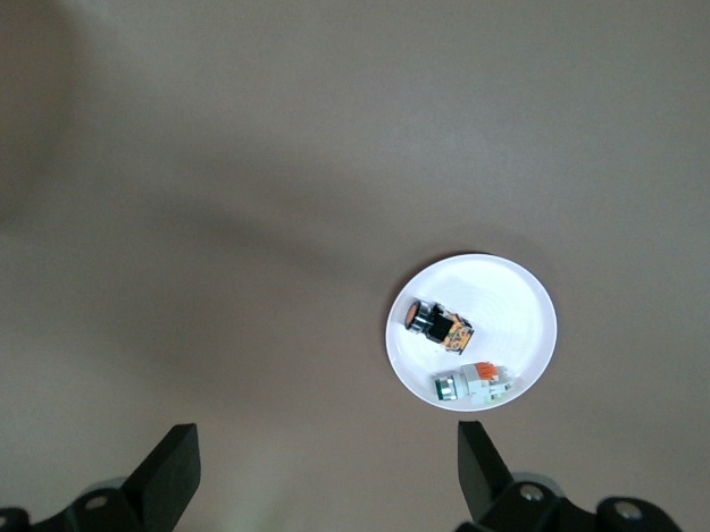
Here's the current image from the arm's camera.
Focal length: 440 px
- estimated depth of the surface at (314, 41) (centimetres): 42.7
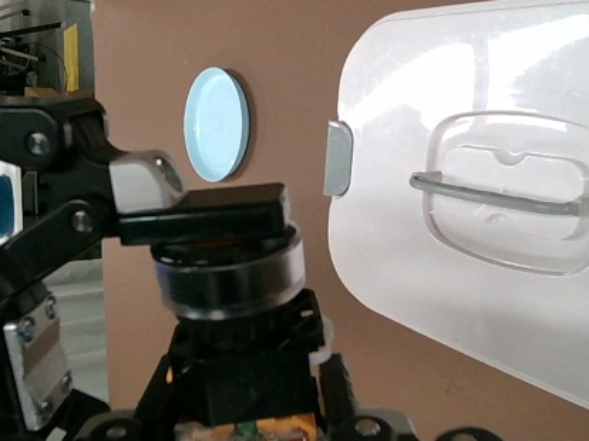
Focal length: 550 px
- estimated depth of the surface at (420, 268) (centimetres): 40.8
